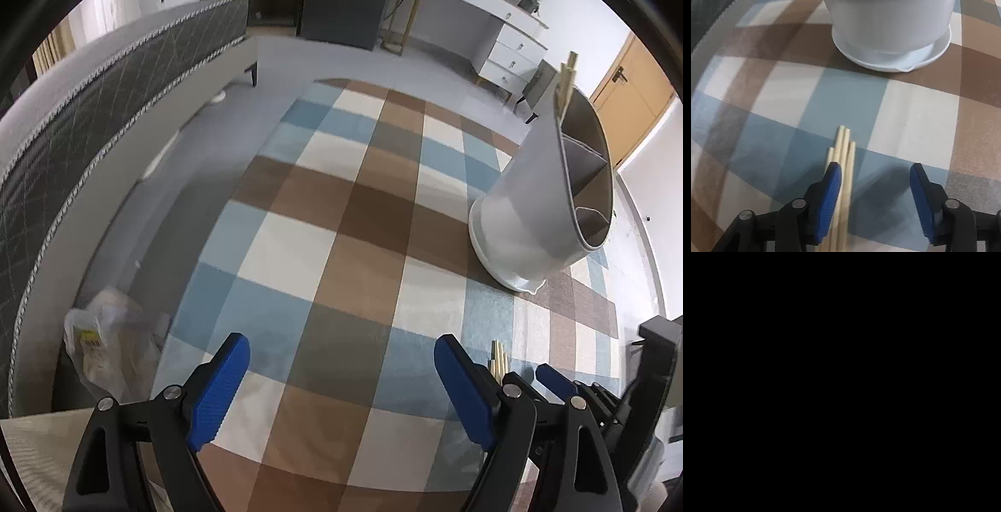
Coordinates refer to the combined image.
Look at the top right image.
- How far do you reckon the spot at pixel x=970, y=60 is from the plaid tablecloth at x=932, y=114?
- 7.5 cm
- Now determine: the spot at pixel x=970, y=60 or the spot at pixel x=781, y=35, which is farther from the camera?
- the spot at pixel x=781, y=35
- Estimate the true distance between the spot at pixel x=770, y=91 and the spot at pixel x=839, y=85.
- 7.4 cm
